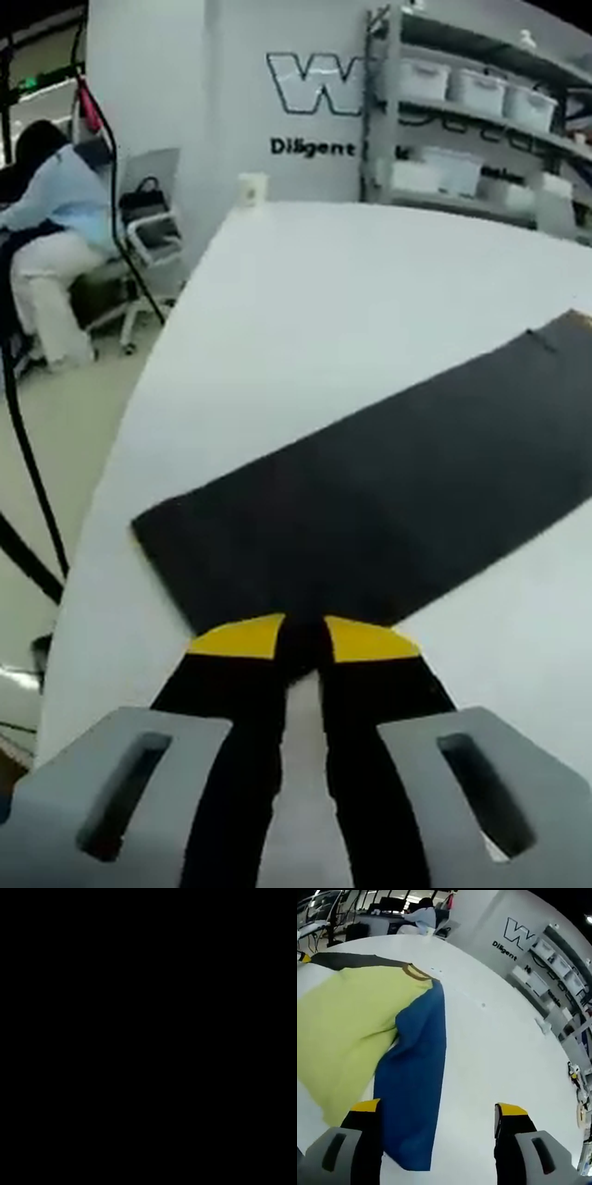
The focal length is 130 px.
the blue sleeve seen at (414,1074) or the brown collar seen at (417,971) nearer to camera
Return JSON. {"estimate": "blue sleeve"}
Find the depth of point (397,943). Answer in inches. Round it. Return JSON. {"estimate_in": 19}
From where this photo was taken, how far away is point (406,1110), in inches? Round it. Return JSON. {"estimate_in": 6}
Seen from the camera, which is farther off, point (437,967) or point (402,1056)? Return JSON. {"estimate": "point (437,967)"}
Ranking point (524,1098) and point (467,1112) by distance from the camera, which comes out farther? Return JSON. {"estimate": "point (524,1098)"}
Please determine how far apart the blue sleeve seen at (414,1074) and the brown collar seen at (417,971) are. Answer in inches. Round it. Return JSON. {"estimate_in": 13}
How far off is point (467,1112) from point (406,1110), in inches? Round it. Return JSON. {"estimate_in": 4}
